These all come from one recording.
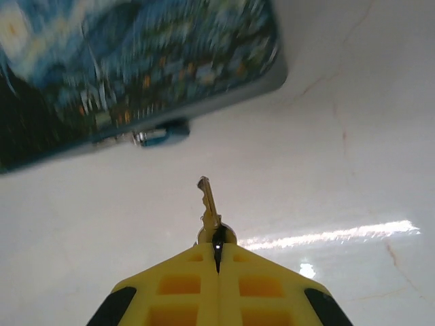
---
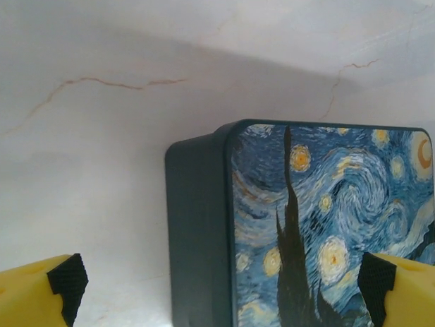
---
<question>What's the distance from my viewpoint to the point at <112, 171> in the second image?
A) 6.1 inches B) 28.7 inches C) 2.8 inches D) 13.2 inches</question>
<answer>A)</answer>
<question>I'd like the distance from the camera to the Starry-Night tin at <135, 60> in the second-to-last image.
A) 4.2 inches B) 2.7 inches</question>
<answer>A)</answer>
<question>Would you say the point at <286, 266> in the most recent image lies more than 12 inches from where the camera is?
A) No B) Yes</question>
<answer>A)</answer>
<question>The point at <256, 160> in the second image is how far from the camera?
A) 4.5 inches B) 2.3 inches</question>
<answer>A)</answer>
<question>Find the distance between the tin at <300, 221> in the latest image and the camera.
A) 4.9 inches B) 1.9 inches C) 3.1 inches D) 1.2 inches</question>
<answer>A)</answer>
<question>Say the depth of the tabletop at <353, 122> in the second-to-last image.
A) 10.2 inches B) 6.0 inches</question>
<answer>B)</answer>
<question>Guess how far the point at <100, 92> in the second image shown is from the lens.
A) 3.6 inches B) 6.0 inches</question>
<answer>B)</answer>
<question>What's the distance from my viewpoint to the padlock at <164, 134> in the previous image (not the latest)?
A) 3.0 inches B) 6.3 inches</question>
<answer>B)</answer>
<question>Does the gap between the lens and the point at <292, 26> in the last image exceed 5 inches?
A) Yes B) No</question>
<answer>A)</answer>
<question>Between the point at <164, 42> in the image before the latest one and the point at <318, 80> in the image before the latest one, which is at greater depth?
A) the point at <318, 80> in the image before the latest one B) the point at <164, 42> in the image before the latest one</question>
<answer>A)</answer>
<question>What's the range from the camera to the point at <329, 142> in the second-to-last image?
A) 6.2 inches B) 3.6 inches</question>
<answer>A)</answer>
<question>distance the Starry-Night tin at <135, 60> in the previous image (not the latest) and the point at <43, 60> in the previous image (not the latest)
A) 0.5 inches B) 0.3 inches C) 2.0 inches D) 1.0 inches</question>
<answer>C)</answer>
